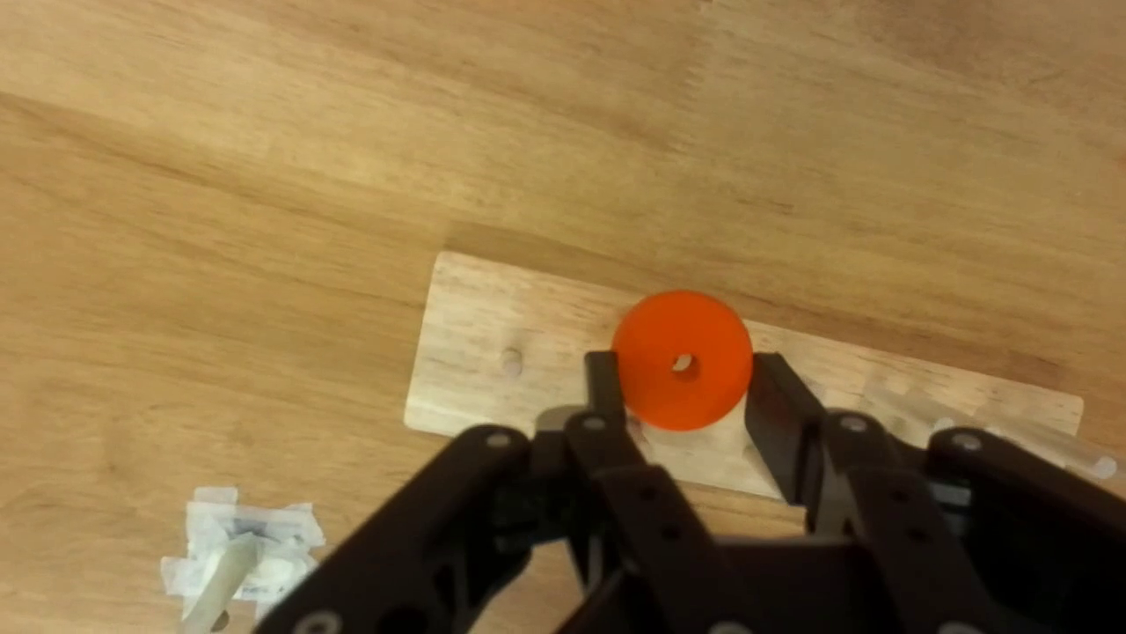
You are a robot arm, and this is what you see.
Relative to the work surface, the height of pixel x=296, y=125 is 0.000 metres.
